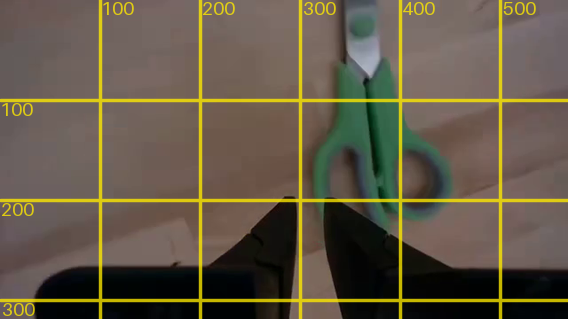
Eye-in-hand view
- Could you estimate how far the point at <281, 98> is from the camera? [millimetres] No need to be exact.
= 135
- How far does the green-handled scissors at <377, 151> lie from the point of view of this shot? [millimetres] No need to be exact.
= 147
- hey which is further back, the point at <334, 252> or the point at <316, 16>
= point at <316, 16>
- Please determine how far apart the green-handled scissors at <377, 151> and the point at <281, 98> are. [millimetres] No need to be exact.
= 56
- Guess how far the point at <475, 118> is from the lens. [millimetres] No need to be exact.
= 163
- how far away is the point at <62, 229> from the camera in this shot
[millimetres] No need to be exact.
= 129
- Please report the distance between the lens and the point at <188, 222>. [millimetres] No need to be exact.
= 143
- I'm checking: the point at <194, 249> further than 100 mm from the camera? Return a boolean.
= True
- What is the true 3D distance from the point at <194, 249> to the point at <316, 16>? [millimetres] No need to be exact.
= 127
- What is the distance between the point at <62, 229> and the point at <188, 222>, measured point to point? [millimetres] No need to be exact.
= 55
